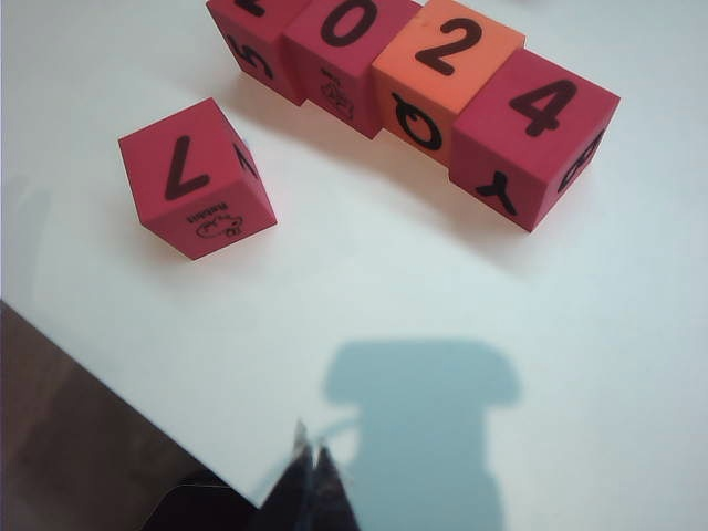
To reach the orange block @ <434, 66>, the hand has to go right.
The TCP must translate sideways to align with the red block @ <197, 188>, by 6.8 centimeters left.
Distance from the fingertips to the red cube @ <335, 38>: 21.0 centimeters.
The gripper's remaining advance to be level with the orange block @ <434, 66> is 18.2 centimeters.
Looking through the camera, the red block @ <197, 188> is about 22.9 centimeters away.
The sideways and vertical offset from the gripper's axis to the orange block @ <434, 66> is 3.9 centimeters right and 3.8 centimeters up.
